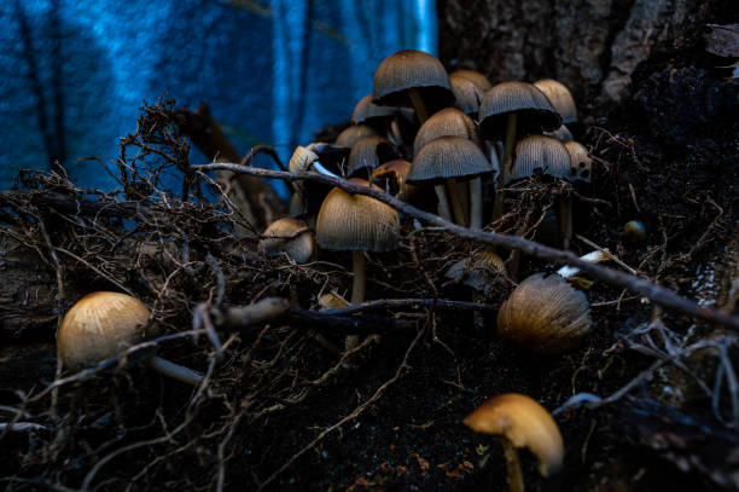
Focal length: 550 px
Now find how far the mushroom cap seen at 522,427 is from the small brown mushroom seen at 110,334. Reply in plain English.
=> Measured point to point, the small brown mushroom seen at 110,334 and the mushroom cap seen at 522,427 are 10.2 cm apart.
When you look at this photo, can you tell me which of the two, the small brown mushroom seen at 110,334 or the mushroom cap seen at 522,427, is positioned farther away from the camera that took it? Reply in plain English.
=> Of the small brown mushroom seen at 110,334 and the mushroom cap seen at 522,427, the more remote from the camera is the small brown mushroom.
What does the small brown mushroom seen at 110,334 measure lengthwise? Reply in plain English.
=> A ruler laid along the small brown mushroom seen at 110,334 would read about 3.8 cm.
